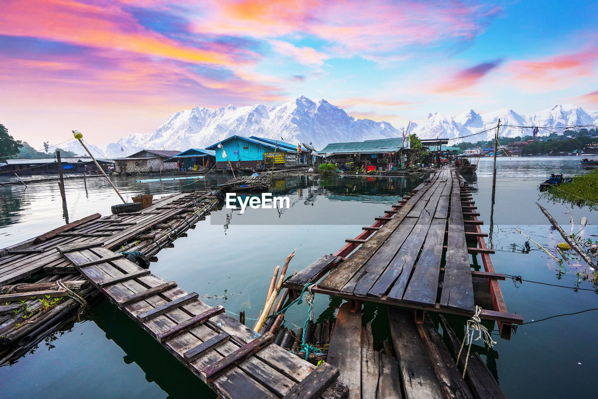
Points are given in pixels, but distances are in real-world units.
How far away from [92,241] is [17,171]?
56.5 m

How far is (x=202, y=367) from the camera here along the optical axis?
332 cm

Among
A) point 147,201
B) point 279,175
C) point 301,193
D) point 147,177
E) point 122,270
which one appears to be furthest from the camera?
point 147,177

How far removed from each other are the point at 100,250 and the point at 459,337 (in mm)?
8865

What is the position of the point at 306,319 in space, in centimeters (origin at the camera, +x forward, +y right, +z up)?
(576, 16, -247)

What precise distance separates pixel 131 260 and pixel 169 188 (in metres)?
25.1

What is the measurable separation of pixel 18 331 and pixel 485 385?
712 centimetres

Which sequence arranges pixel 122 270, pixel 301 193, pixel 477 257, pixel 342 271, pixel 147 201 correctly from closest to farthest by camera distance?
1. pixel 342 271
2. pixel 122 270
3. pixel 477 257
4. pixel 147 201
5. pixel 301 193

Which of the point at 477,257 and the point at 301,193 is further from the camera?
the point at 301,193

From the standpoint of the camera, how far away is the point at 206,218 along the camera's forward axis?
1577 centimetres

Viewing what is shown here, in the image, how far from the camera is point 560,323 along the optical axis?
17.5ft

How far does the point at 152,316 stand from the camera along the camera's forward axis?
4440mm

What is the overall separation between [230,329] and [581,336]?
6204mm

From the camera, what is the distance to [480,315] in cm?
346

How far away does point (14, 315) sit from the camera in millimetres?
5267

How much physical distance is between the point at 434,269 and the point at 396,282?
925 mm

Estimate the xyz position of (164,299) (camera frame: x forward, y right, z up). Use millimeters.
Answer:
(5089, -2392, -1780)

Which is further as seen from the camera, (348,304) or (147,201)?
(147,201)

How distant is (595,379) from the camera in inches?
158

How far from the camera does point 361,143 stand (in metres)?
48.3

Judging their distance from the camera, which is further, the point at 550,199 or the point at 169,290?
the point at 550,199

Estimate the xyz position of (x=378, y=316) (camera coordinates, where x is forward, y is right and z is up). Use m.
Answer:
(5.81, 1.67, -2.43)

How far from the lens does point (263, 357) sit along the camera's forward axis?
345 cm
